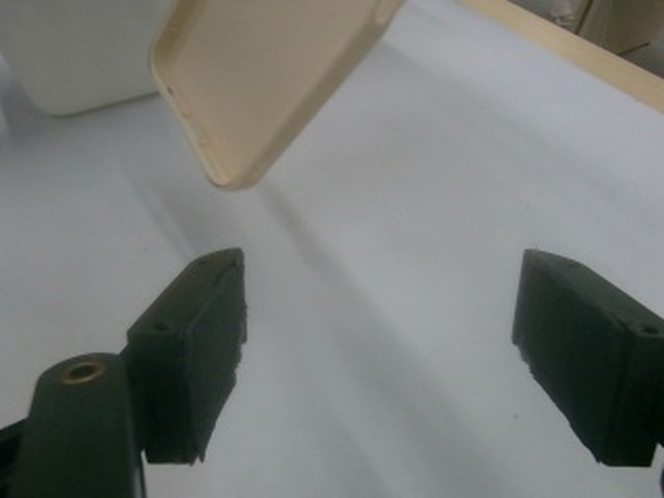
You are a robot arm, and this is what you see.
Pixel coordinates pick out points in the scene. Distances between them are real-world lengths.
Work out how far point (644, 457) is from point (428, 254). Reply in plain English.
Close to 0.164 metres.

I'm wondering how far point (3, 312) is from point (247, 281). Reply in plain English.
It's about 0.109 metres.

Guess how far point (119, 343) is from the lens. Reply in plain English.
Approximately 0.196 metres.

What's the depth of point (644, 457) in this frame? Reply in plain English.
Around 0.071 metres.

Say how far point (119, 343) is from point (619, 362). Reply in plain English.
approx 0.188 metres

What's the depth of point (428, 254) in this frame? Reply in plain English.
The depth is 0.232 metres.

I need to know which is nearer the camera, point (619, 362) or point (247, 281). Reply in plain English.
Point (619, 362) is the nearer one.

